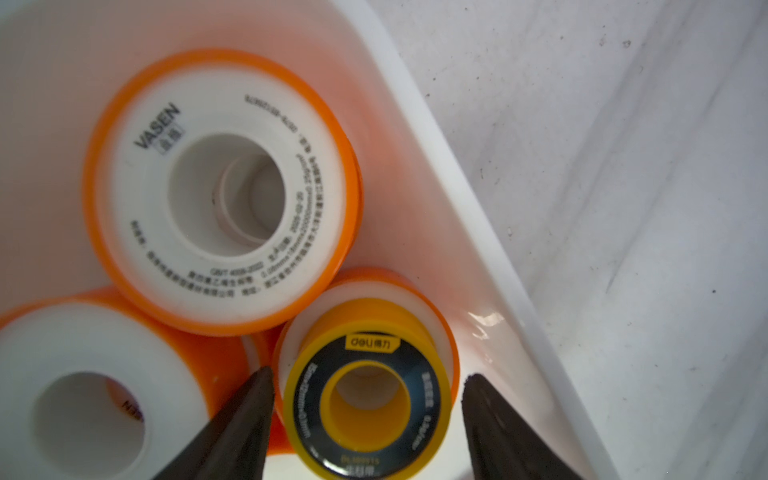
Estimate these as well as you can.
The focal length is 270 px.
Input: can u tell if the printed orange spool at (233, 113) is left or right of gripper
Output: Hmm, left.
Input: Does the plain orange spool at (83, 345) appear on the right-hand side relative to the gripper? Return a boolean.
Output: False
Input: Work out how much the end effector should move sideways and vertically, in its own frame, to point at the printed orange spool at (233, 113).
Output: Go 3.8cm left and 8.3cm up.
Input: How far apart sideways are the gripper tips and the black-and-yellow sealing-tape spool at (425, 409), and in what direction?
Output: I'd say 1.5cm right.
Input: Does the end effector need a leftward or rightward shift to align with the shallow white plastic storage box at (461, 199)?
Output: Right, no doubt.
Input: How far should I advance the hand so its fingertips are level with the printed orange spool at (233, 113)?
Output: 1.5cm more.
